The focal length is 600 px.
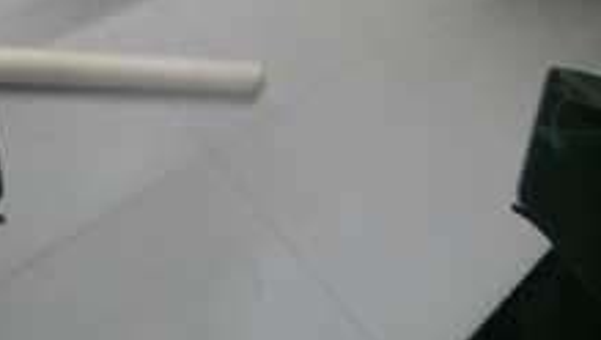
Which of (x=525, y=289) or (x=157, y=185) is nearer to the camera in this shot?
(x=157, y=185)

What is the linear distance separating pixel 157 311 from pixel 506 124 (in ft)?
0.589

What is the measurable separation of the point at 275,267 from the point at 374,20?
0.139 meters

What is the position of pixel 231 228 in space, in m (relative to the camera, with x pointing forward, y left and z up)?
(0.208, 0.025, -0.021)

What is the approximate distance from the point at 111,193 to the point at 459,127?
154 mm

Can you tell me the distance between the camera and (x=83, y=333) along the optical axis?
0.571 ft

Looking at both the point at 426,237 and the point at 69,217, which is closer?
the point at 69,217

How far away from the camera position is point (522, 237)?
252 millimetres

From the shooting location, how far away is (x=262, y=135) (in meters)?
0.233

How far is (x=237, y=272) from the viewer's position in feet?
0.660

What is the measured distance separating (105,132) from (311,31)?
0.109 meters

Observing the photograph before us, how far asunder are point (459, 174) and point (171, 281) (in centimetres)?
13.0

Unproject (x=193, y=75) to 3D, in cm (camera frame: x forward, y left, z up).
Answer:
(22.7, 4.2, 3.7)

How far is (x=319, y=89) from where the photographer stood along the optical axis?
0.836 ft

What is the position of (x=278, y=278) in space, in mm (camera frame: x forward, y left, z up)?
(205, 8, -37)

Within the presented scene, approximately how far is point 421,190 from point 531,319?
6.0 cm

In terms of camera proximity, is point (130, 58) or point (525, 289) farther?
point (525, 289)

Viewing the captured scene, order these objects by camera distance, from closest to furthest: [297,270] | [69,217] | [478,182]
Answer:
[69,217]
[297,270]
[478,182]

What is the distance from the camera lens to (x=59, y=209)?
189 mm

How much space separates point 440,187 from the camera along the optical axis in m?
0.250

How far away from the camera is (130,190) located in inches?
7.94

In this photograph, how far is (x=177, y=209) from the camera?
20.4cm

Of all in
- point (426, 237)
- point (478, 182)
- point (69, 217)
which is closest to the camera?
point (69, 217)
